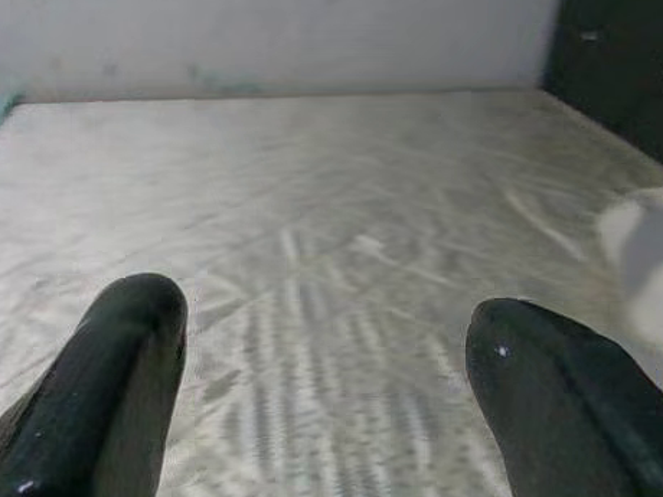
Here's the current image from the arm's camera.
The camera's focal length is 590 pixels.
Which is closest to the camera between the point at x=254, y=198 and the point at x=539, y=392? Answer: the point at x=539, y=392
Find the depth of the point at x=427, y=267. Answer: 80 cm
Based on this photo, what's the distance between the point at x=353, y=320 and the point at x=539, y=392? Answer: 62 cm
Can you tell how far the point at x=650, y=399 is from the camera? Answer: 7 cm
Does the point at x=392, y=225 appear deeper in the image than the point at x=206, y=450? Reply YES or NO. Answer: YES
